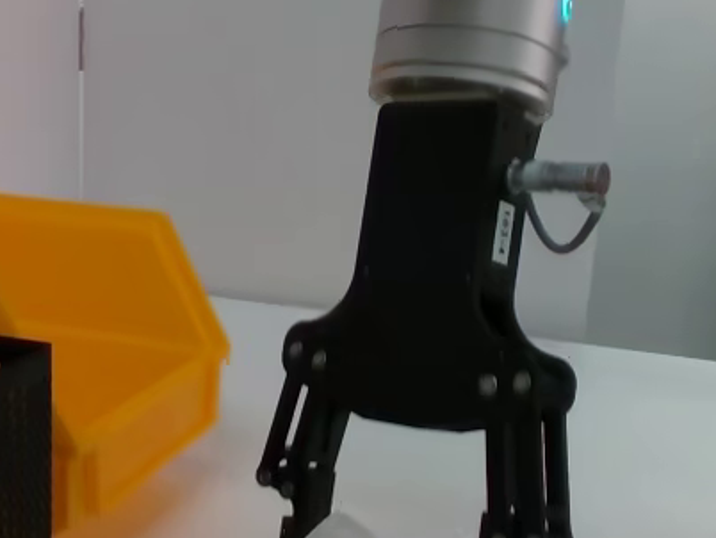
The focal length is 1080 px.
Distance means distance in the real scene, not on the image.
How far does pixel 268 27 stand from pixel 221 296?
0.21m

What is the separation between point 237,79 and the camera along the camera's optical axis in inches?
32.65

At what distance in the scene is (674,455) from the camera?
0.57m

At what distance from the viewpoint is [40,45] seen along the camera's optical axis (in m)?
0.79

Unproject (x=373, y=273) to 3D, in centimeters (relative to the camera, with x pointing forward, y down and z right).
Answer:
(31.5, 0.1, 0.4)

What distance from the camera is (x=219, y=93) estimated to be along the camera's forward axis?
83.4cm

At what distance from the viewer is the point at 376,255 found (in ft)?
1.03

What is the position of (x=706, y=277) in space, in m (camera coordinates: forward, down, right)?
(2.513, 0.019, 0.793)

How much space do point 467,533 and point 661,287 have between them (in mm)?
2172

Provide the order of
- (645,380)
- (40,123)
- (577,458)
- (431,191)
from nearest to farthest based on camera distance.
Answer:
(431,191)
(577,458)
(645,380)
(40,123)

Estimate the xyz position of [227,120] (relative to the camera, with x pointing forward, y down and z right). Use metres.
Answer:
(0.836, -0.115, -0.101)

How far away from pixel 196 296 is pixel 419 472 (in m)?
0.14

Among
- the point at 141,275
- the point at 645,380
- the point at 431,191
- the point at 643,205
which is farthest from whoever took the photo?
the point at 643,205

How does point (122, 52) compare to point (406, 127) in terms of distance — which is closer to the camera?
point (406, 127)

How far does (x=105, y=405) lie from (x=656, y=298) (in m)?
2.19

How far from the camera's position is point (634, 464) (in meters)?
0.56

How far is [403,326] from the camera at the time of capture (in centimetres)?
30.9

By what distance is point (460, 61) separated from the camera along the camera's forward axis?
30.0cm

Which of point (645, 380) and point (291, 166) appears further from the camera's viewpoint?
point (291, 166)

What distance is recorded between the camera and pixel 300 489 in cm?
33.4

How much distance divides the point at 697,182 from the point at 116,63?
1886 mm

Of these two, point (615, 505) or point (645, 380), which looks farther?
point (645, 380)

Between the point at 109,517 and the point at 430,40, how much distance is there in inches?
10.35
